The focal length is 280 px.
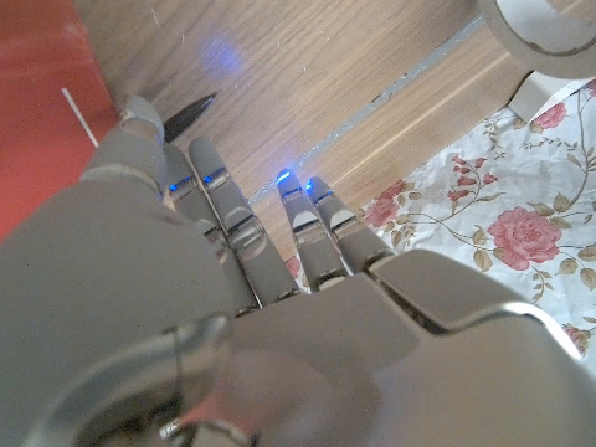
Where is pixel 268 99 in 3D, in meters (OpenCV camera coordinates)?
(-0.022, -0.083, 0.205)

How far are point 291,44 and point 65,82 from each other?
12.9 cm

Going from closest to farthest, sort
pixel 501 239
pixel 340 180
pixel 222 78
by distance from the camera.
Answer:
1. pixel 222 78
2. pixel 340 180
3. pixel 501 239

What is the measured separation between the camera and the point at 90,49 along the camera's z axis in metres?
0.09

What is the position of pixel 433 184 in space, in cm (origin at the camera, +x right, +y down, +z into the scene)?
(23.0, -6.1, 49.6)

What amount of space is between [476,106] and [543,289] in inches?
9.82

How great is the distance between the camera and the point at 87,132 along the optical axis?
0.364 feet

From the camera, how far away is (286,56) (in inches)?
7.22

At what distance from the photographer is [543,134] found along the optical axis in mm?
472

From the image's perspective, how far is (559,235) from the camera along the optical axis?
0.40 m

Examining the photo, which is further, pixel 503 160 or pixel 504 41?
pixel 503 160

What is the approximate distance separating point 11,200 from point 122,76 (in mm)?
74

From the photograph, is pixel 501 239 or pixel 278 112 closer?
pixel 278 112

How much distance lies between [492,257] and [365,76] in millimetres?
327

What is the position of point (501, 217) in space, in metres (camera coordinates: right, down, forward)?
(0.297, -0.007, 0.433)

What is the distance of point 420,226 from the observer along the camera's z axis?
18.62 inches

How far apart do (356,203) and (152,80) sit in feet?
1.30

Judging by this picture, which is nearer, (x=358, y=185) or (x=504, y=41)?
(x=504, y=41)

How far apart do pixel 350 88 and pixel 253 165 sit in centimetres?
10.4

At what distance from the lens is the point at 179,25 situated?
0.445 ft

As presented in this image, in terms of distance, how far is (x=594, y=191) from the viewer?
1.368ft

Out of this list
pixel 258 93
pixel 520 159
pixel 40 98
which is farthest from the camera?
pixel 520 159

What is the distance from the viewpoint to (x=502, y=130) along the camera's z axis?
0.49m
